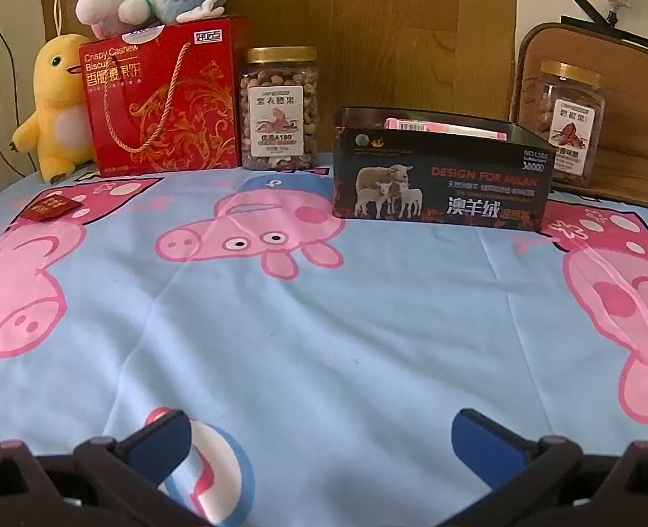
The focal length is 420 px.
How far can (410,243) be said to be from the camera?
1.091 ft

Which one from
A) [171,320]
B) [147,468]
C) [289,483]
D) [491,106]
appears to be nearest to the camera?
[147,468]

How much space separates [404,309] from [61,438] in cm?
22.0

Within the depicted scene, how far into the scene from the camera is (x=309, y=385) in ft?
0.685

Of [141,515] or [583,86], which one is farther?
[583,86]

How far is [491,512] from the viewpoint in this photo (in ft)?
0.192

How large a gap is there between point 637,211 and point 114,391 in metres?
0.593

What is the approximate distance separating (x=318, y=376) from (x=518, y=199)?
0.832 ft

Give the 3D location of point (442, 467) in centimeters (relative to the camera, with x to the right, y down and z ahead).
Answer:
(5.4, 9.1, 16.7)

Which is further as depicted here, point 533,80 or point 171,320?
point 533,80

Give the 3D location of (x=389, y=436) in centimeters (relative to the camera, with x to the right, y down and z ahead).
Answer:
(3.1, 8.1, 18.3)

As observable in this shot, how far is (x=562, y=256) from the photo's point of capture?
319 mm

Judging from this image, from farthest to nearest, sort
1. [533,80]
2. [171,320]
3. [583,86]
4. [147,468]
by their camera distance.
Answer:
1. [533,80]
2. [583,86]
3. [171,320]
4. [147,468]

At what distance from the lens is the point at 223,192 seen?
1.391 ft

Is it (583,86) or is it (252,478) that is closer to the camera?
(252,478)

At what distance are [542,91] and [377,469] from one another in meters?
0.518

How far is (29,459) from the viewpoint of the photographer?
0.221 ft

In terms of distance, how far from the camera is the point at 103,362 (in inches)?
8.66

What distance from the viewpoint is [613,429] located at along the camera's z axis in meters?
0.177

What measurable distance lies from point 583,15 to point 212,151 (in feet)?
1.923

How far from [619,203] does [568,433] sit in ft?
1.365

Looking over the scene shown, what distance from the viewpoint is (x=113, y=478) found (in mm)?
67

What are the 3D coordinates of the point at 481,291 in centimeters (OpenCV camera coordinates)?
(11.1, 1.8, 27.7)
